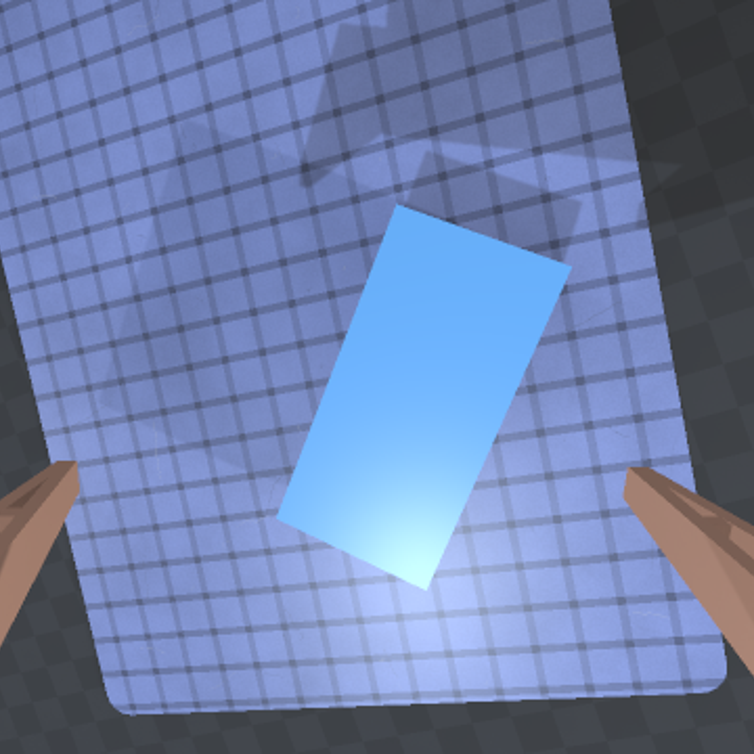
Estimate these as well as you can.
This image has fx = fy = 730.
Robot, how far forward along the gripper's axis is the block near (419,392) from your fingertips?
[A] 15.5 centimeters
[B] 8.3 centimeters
B
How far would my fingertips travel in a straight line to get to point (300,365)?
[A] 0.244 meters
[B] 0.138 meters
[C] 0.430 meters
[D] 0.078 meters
B
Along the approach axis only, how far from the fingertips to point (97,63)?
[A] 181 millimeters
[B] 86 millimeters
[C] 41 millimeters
A
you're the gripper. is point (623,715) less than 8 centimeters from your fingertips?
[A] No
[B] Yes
A
